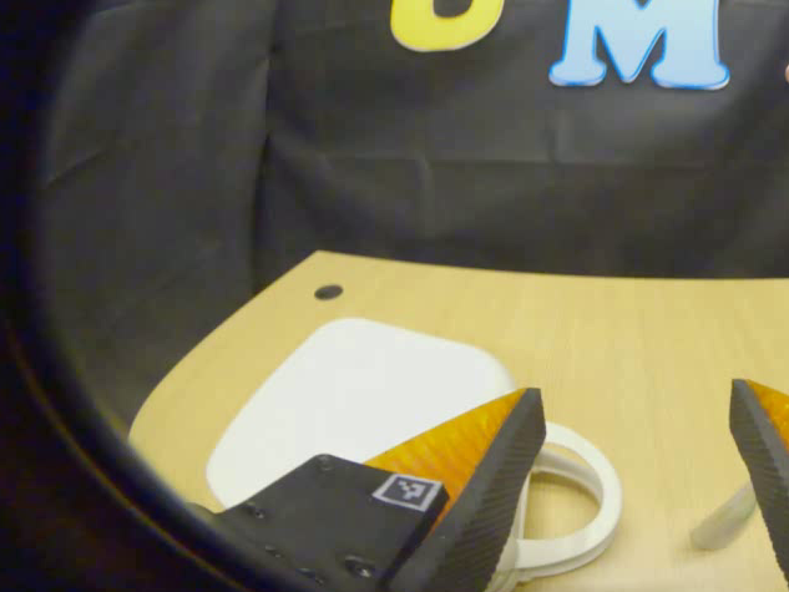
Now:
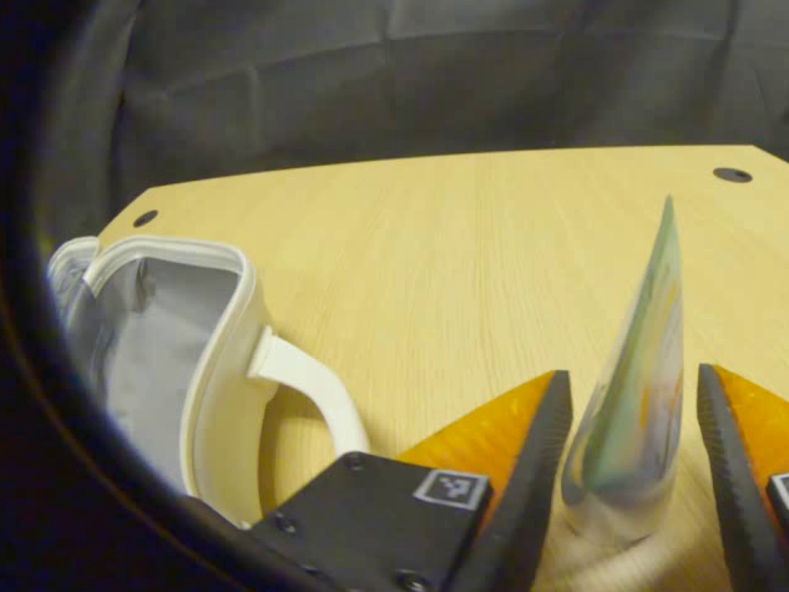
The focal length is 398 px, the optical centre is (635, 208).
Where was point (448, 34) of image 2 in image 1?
[612, 161]
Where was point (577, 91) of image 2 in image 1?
[719, 218]
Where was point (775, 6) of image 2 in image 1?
out of view
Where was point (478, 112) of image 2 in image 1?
[634, 229]
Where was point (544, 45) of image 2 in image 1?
[694, 177]
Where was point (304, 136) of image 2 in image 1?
[476, 227]
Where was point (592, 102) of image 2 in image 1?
[731, 227]
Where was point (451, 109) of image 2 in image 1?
[612, 224]
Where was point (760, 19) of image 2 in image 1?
out of view
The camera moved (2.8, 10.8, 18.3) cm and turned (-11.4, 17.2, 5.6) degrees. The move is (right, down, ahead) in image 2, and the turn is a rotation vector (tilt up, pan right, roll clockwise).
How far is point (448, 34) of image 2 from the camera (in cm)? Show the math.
Same point in image 1: (612, 161)
Lens distortion: too large to triangulate
Depth by eye ≈ 67.9 cm
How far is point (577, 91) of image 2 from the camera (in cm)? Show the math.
Same point in image 1: (719, 218)
Lens distortion: too large to triangulate
Depth by eye ≈ 83.3 cm
